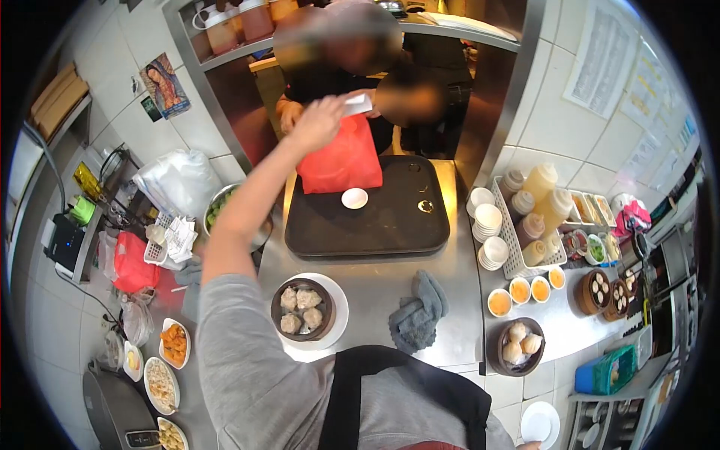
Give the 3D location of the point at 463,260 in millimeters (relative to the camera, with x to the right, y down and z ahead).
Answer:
(277, 70, 575)

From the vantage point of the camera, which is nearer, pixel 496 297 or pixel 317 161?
pixel 496 297

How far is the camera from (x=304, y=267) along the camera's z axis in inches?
22.91

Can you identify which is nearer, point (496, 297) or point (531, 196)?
point (531, 196)

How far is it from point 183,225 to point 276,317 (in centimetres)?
39.7

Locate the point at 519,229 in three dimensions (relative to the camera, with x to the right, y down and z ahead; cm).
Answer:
(38.2, -1.1, 45.8)

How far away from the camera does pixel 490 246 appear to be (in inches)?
20.37

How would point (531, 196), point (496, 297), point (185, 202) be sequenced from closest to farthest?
point (531, 196), point (496, 297), point (185, 202)

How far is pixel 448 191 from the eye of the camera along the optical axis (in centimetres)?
65.7

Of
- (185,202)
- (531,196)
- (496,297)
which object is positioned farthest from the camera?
(185,202)

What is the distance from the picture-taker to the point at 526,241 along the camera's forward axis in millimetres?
447

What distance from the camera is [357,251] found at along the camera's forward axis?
59.4 cm

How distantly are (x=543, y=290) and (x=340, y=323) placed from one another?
55.1 centimetres

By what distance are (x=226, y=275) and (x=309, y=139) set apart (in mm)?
282

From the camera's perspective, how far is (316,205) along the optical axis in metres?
0.67

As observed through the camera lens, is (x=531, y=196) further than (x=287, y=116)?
No

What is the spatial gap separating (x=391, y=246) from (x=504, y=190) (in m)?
0.34

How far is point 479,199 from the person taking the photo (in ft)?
1.88

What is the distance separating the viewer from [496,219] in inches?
20.31

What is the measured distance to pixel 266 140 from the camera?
0.70m

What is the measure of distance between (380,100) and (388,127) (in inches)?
10.94

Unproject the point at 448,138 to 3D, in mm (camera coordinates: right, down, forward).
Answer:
(727, -790, 1703)

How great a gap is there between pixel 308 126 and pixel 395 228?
35.1cm
